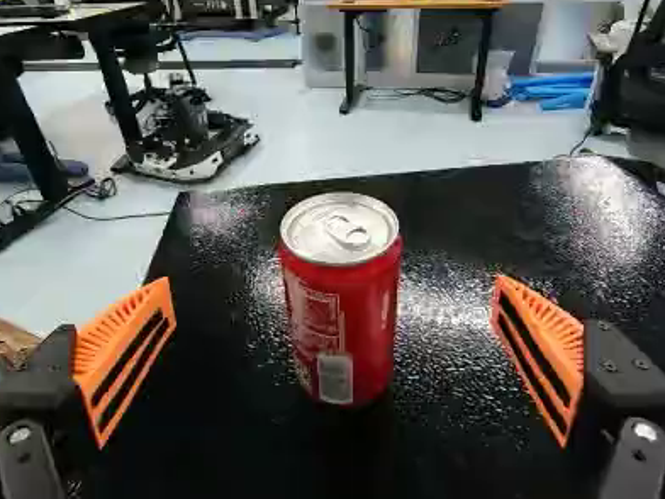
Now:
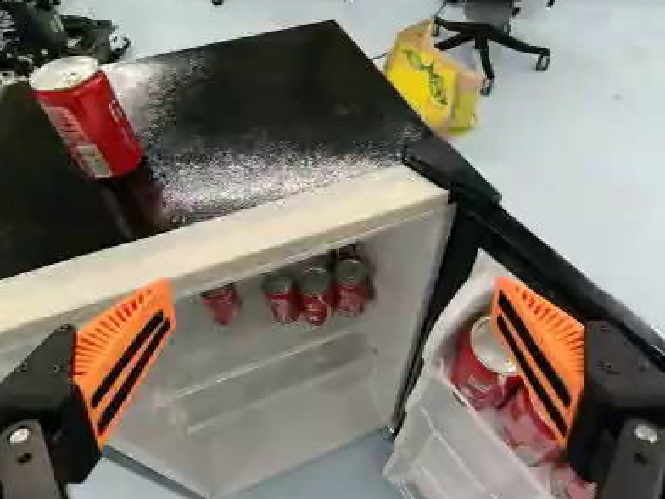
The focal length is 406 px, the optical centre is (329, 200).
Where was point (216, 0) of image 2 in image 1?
[343, 110]
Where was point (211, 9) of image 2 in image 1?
[338, 117]
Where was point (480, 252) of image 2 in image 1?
out of view
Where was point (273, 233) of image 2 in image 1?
out of view
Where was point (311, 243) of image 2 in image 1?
out of view
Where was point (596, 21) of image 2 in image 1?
out of view
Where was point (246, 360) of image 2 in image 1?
out of view
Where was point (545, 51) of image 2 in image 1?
out of view
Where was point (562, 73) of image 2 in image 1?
out of view
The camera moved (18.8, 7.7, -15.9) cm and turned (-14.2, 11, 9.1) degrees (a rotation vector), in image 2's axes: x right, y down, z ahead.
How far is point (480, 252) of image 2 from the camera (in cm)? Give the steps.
In image 1: out of view, so can't triangulate
Depth by eye ≈ 36.5 cm
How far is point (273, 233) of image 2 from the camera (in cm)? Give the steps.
In image 1: out of view, so can't triangulate
Depth by eye ≈ 34.3 cm
